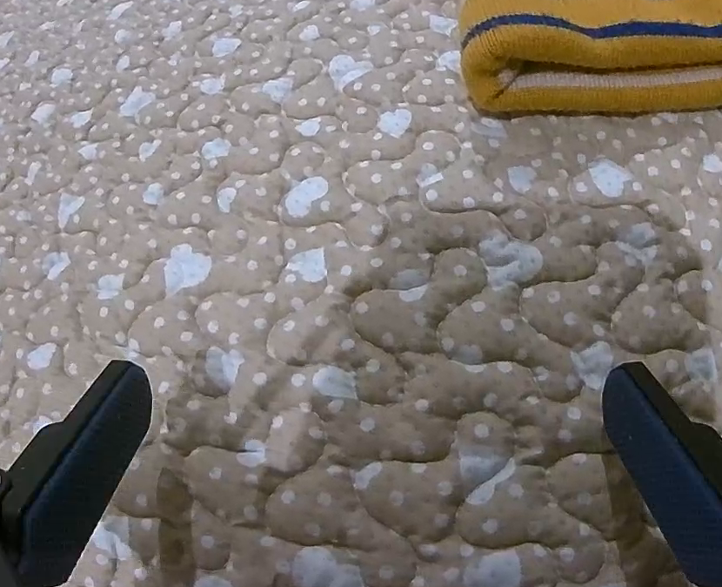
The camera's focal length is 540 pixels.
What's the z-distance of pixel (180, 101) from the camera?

203 millimeters.

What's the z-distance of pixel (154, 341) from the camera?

150 millimeters.

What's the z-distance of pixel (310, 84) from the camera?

192 millimeters.

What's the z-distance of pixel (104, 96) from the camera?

216 millimeters.

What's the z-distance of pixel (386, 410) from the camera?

131 millimeters.

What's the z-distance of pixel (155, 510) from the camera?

126 millimeters.

